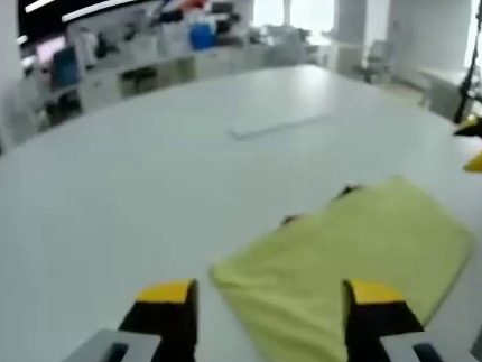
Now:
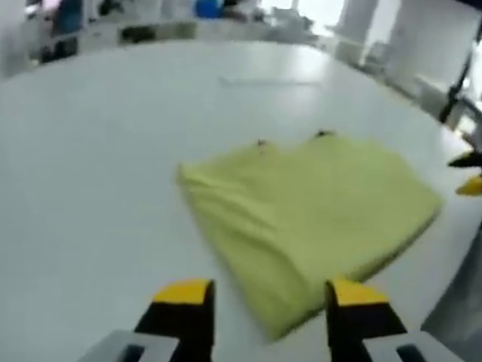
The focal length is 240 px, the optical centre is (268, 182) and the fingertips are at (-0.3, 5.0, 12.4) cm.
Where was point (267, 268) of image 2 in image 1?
out of view
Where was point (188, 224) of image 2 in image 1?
[235, 333]
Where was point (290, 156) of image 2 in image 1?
[319, 224]
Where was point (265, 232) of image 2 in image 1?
[306, 332]
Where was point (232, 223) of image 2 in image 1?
[277, 329]
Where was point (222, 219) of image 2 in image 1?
[268, 326]
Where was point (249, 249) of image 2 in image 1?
[295, 353]
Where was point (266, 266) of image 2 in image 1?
out of view
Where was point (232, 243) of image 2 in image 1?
[279, 349]
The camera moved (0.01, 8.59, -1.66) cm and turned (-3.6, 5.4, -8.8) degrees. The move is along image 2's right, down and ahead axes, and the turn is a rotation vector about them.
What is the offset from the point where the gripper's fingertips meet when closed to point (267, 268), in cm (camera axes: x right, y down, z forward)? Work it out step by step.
Match in image 1: out of view, so can't triangulate
Estimated depth ≈ 19.5 cm
Right of the camera ≈ -0.1 cm
Down from the camera ≈ 7.3 cm
From the fingertips = (right, down, depth) − fingertips = (-0.1, 7.3, 19.5) − (-0.3, 5.0, 12.4) = (0.2, 2.3, 7.1) cm
Between the fingers? no
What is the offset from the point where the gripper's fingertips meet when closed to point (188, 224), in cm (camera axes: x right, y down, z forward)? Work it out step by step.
Match in image 1: (235, 333)
Lens distortion: too large to triangulate
Estimated depth ≈ 22.3 cm
Right of the camera ≈ -7.8 cm
Down from the camera ≈ 4.1 cm
From the fingertips = (right, down, depth) − fingertips = (-7.8, 4.1, 22.3) − (-0.3, 5.0, 12.4) = (-7.5, -0.9, 9.9) cm
Between the fingers? no
